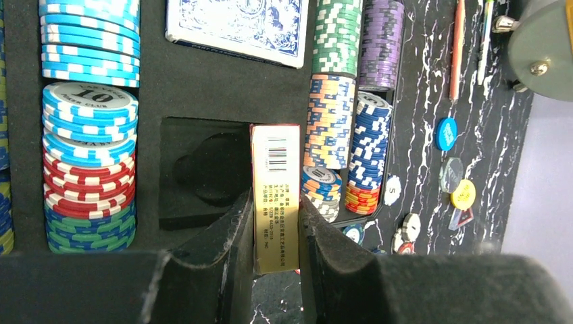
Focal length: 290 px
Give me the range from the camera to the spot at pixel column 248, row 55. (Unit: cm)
17.8 cm

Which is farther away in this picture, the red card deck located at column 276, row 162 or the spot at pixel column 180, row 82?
the spot at pixel column 180, row 82

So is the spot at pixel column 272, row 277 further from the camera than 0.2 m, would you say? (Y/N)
Y

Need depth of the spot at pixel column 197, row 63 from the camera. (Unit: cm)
16.6 cm

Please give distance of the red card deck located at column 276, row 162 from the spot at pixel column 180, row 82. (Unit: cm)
8.2 cm

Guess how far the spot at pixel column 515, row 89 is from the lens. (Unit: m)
0.547 m

